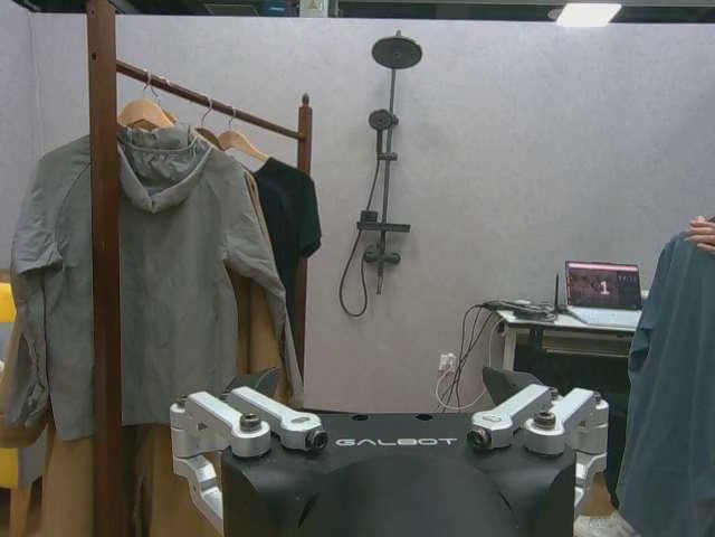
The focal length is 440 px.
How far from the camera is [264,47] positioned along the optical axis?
7.683ft

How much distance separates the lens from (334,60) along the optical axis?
7.594 ft

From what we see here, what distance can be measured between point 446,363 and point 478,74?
1.525 m

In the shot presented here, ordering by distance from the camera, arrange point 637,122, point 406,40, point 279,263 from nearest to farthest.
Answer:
point 279,263 < point 406,40 < point 637,122

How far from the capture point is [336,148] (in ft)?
7.724

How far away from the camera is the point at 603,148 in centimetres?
223.3

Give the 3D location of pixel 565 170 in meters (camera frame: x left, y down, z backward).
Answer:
(-1.065, -0.532, -2.259)

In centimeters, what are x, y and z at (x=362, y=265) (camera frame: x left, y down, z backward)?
(-1.6, -4.4, -239.7)

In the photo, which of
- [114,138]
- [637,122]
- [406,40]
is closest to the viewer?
[114,138]

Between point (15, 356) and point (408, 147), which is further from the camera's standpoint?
point (408, 147)

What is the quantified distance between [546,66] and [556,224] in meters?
0.802

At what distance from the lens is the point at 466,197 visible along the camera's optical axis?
231.8 centimetres

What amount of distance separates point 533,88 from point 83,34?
244.2 centimetres

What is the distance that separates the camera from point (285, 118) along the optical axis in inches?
92.63

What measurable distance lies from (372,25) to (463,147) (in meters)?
0.774

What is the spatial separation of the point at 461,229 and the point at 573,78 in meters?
0.939

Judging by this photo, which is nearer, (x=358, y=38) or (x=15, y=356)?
(x=15, y=356)

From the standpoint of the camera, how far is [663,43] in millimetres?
2163

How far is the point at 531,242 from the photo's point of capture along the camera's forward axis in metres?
2.307

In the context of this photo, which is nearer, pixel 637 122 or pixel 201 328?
pixel 201 328

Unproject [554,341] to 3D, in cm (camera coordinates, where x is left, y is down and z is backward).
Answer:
(-83.4, 29.1, -187.3)

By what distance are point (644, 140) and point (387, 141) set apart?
1.302 m

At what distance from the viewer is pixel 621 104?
7.238 ft
